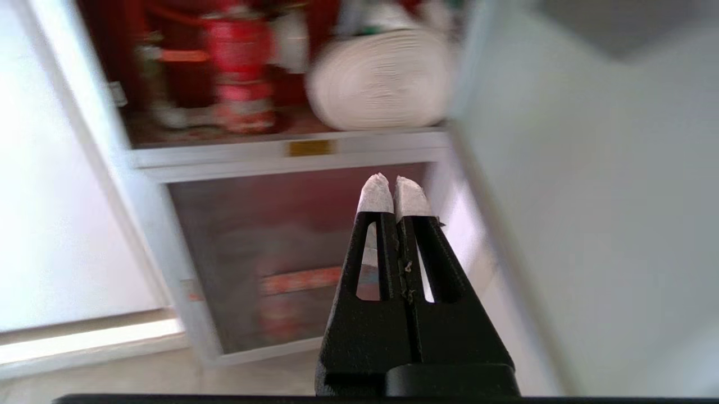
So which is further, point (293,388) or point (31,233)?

Checking point (293,388) against point (31,233), the farther from the camera turns out to be point (293,388).

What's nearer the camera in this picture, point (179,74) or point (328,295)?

Depth-wise, of point (179,74) and point (328,295), the nearer is point (179,74).

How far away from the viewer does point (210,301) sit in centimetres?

The estimated depth of point (210,301) from the camera is 92.2 centimeters.

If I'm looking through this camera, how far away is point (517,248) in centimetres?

The depth at point (517,248) is 47.3 centimeters.

